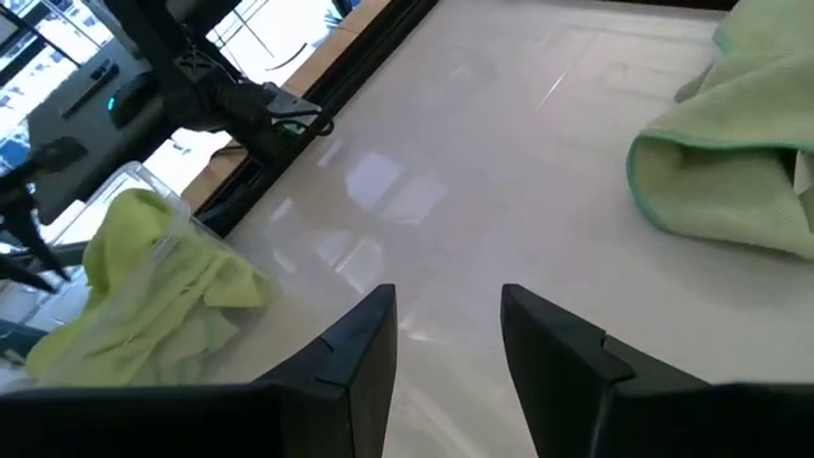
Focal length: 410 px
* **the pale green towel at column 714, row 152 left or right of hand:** right
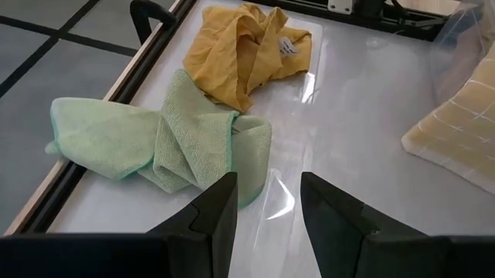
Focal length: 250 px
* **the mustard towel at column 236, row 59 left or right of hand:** left
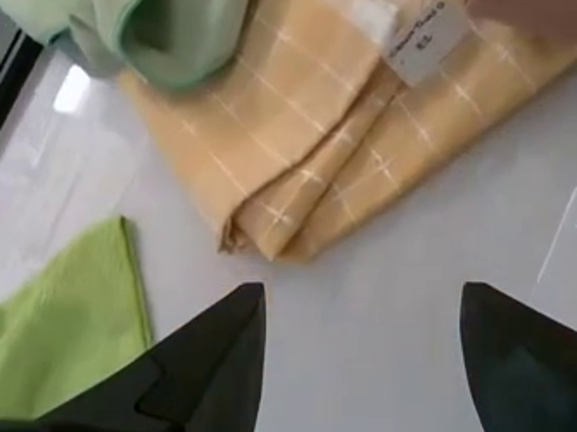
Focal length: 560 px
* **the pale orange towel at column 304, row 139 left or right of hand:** left
